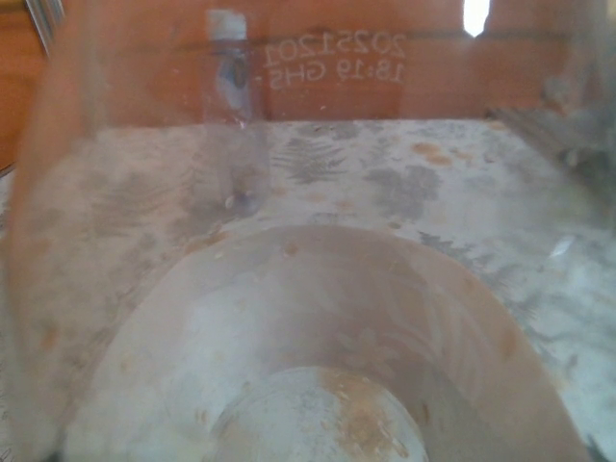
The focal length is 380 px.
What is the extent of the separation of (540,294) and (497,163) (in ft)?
0.782

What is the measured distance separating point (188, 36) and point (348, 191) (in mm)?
411

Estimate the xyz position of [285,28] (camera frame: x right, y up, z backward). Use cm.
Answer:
(-3.7, 32.3, -59.7)

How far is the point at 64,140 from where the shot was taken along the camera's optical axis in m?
0.572

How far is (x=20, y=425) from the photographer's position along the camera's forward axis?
21.0 cm

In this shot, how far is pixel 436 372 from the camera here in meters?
0.227

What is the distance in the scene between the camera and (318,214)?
0.383 metres

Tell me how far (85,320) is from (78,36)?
0.558m

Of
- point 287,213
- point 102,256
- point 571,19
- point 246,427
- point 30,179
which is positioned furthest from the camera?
point 571,19

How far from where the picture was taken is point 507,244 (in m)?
0.331

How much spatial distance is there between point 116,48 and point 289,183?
0.427 meters

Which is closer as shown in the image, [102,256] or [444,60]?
[102,256]

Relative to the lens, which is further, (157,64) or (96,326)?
(157,64)

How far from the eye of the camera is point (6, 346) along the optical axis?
25.7 cm

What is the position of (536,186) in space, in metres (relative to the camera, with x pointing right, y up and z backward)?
(0.256, 0.050, -0.419)

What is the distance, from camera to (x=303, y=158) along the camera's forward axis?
498mm

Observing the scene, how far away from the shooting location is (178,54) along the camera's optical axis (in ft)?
2.046

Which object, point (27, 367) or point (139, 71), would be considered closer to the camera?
point (27, 367)

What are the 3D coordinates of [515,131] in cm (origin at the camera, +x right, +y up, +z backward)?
(30.9, 14.8, -55.6)

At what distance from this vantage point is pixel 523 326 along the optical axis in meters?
0.256

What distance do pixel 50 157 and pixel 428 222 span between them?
1.708 ft

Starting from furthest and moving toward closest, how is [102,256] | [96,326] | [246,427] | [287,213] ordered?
[287,213] > [102,256] > [96,326] > [246,427]

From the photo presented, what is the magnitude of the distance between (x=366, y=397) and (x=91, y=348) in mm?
184
